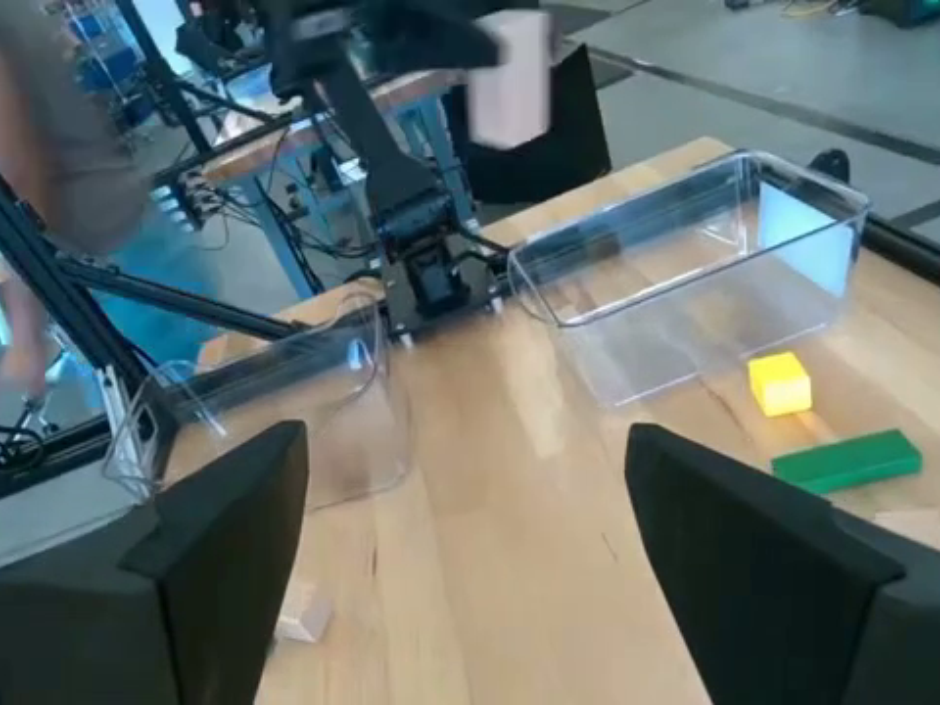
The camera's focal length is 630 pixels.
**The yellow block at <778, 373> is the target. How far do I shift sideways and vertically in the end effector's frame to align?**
0.253 meters to the right; 0.117 meters down.

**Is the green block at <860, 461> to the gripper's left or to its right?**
Right.

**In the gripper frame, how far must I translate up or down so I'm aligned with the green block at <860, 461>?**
0.144 meters down.

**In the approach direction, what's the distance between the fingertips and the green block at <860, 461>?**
0.237 meters.

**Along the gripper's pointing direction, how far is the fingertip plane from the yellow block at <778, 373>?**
0.311 meters.

